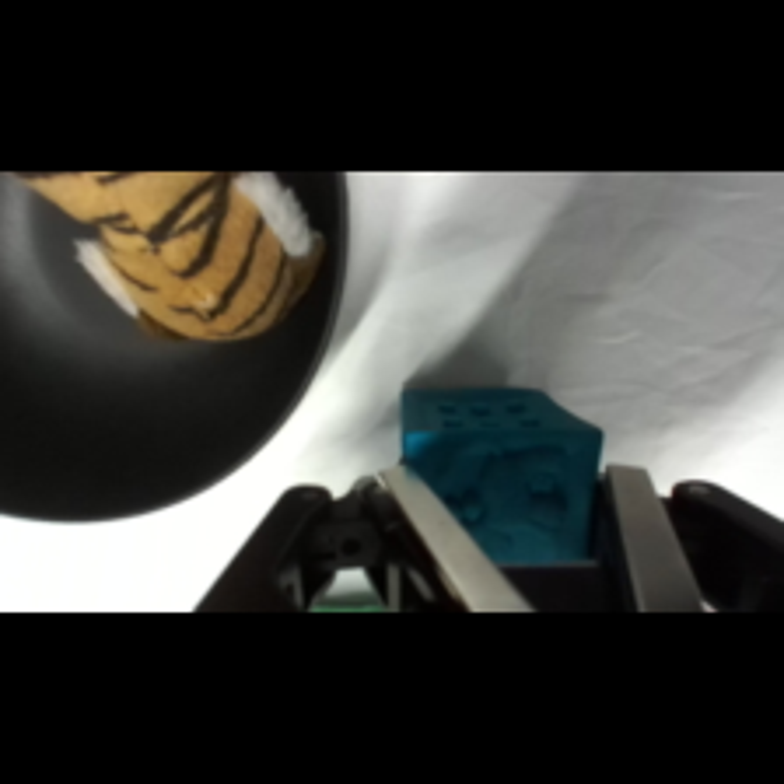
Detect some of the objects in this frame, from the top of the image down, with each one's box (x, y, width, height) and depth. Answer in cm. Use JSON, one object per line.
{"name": "black bowl", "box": [0, 172, 346, 350], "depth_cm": 16.0}
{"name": "tiger plush toy", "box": [18, 172, 308, 171], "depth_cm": 10.9}

